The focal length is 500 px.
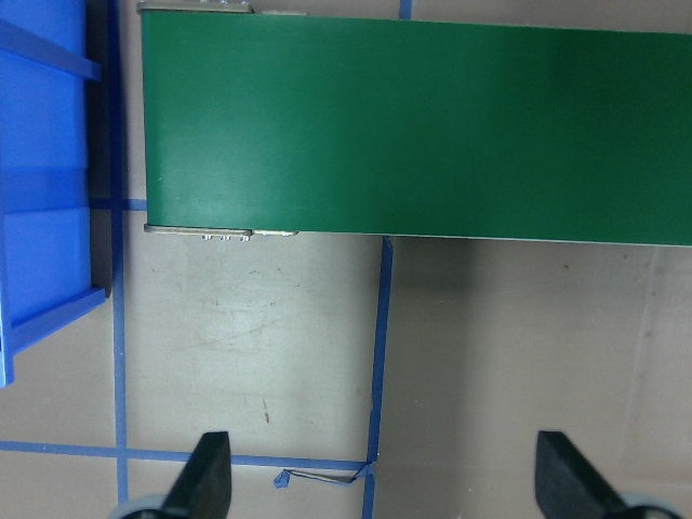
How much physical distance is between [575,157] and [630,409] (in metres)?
0.261

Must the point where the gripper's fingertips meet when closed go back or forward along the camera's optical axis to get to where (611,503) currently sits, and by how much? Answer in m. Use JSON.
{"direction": "back", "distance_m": 0.050}

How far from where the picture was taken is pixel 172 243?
444 mm

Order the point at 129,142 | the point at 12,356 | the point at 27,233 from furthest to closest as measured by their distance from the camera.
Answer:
1. the point at 129,142
2. the point at 27,233
3. the point at 12,356

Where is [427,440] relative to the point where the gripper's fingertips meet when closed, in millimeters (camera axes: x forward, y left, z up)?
(318, -63, -113)

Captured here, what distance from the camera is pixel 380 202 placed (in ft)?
1.206

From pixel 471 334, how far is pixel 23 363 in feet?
1.363

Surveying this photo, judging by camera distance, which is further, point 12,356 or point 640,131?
point 640,131

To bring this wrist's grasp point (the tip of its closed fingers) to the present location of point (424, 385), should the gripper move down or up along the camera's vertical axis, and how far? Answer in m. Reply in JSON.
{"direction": "down", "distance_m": 0.058}

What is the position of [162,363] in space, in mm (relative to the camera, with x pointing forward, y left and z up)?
(464, 172, -95)

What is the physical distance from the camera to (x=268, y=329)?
1.504 ft

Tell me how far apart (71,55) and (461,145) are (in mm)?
294

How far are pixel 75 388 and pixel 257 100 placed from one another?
0.322 meters

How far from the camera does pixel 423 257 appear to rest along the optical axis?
44.7cm

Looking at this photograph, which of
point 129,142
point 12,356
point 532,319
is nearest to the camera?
point 12,356

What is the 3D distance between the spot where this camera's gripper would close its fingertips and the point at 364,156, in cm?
24.3

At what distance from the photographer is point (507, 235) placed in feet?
1.217

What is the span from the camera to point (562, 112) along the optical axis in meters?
0.360

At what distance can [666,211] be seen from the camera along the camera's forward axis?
0.371m

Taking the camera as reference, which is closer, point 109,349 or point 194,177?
point 194,177

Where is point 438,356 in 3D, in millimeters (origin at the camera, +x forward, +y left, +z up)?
(463, -83, -87)

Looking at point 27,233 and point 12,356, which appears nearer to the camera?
point 12,356

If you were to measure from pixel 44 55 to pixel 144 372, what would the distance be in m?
0.274

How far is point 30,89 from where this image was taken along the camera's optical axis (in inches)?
13.27

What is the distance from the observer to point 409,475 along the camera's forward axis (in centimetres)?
48.4

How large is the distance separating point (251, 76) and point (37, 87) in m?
0.147

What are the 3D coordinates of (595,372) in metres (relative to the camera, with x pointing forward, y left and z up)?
(0.466, -0.229, -0.103)
